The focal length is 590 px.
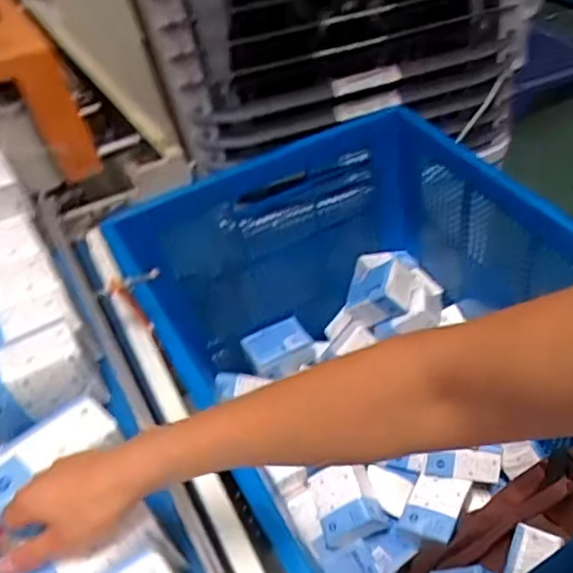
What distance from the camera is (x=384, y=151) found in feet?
3.541

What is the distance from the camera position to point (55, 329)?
650 mm

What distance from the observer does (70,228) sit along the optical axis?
2.980 ft

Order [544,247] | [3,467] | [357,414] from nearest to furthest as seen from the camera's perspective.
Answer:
[357,414]
[3,467]
[544,247]

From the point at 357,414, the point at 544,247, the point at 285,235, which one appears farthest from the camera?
the point at 285,235

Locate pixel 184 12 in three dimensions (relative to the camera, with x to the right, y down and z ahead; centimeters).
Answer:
(-13.4, -38.0, 93.7)

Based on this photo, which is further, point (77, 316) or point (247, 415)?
point (77, 316)

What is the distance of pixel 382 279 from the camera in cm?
104.7

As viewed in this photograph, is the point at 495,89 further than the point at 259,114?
Yes

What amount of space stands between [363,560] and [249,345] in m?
0.474

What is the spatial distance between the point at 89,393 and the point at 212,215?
47.1 cm

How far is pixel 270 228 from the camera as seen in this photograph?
1.095 meters

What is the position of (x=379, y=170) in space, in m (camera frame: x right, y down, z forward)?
(0.178, -0.210, 1.115)

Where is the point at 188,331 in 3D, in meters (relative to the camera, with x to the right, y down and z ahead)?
(-0.174, 0.088, 1.119)

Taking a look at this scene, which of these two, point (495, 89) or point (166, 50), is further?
point (495, 89)

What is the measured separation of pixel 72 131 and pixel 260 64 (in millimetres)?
313

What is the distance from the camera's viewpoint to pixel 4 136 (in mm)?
873

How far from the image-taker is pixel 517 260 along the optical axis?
890 millimetres

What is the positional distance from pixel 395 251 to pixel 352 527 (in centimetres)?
57.3

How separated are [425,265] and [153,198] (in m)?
0.537

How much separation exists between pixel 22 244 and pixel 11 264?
3.5 cm

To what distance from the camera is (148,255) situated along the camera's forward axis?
3.303 ft

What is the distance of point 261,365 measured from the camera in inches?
44.61
